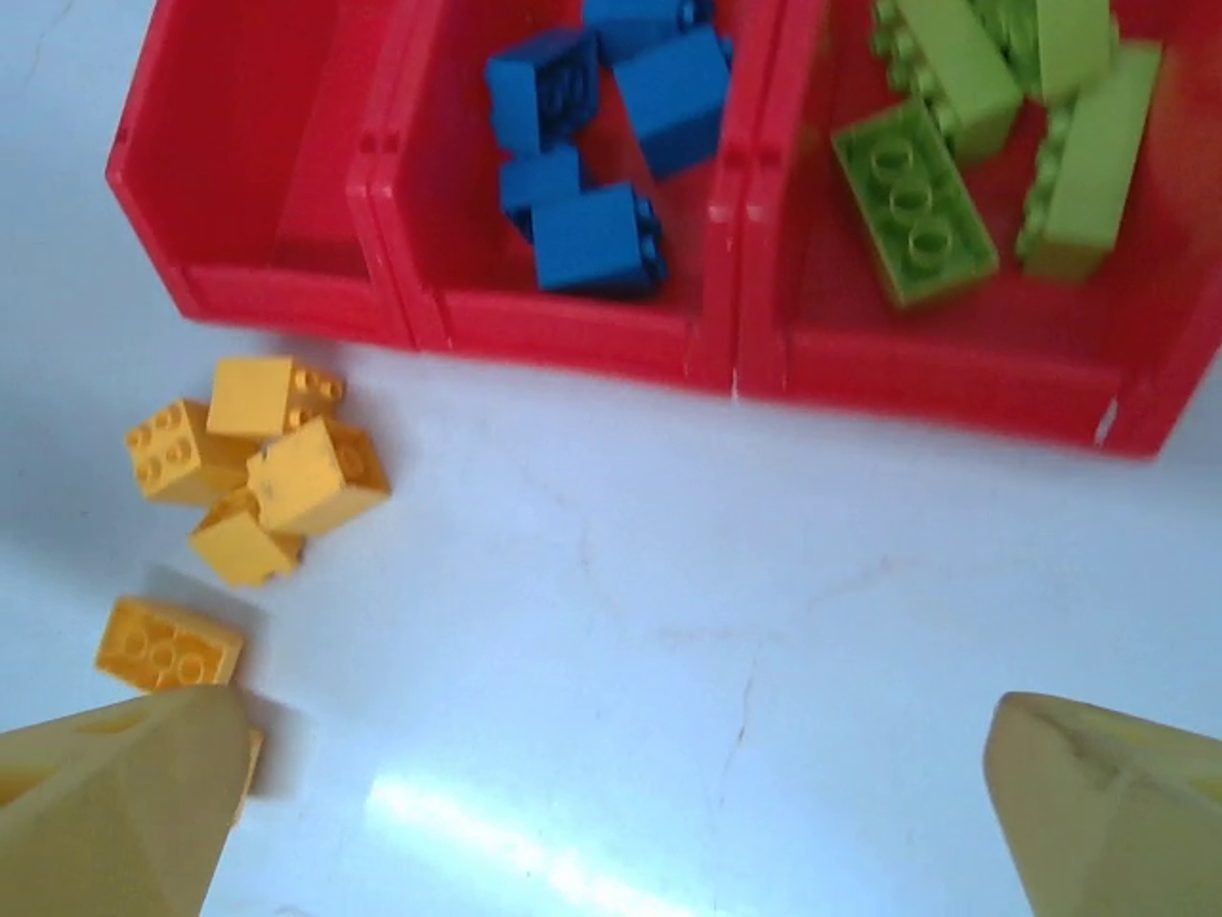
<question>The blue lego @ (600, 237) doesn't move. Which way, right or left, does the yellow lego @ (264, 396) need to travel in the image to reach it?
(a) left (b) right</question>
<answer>b</answer>
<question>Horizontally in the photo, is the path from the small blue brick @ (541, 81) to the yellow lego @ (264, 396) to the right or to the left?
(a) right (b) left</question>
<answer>b</answer>
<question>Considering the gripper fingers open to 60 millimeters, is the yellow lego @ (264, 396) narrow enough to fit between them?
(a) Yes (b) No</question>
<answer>a</answer>
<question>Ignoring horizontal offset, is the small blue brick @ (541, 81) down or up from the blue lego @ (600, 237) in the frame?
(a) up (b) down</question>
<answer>a</answer>
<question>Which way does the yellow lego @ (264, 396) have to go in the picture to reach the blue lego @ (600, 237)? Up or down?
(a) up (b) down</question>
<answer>a</answer>
